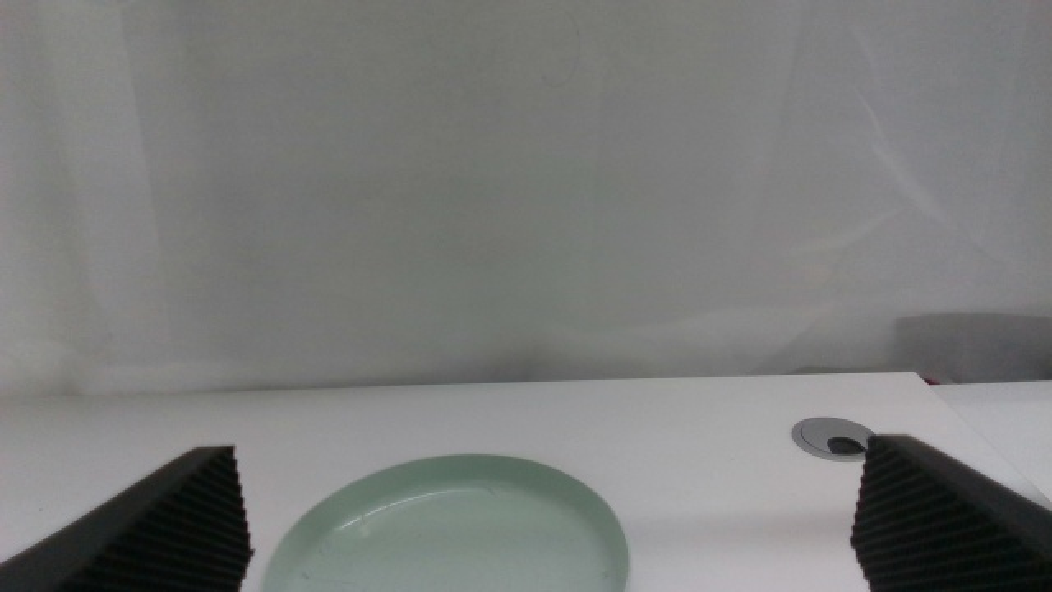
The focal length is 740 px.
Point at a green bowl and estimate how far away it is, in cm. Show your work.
Position in the image: (447, 530)
Edges: (298, 522), (618, 522)
Apparent span = 618 - 298 = 320 px
True span ≈ 18.0 cm
Depth = focal length · true span / apparent span = 740 · 18.0 / 320 = 41.6 cm
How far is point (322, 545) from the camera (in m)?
0.42
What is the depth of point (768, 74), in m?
0.56
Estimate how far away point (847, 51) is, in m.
0.56
